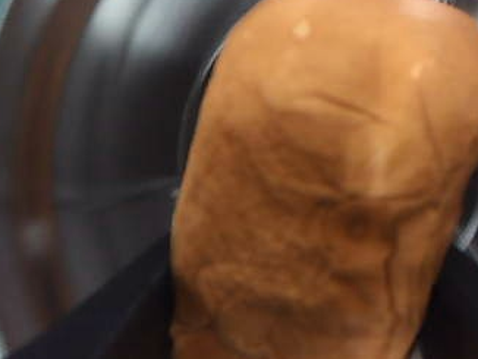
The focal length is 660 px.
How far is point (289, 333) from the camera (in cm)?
9.4
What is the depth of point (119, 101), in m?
0.143
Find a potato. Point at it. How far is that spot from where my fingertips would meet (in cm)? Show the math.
Where the fingertips would meet: at (298, 253), depth ~ 12.3 cm
Potato: at (333, 201), depth ~ 8.8 cm
Ahead = object depth - fingertip depth = 8.8 - 12.3 = -3.5 cm
Right of the fingertips ~ 0.4 cm
Down from the fingertips ~ -1.5 cm
Straight-line distance = sqrt(ahead**2 + right**2 + down**2) = sqrt((-3.5)**2 + 0.4**2 + (-1.5)**2) = 3.8 cm
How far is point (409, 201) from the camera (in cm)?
8.8
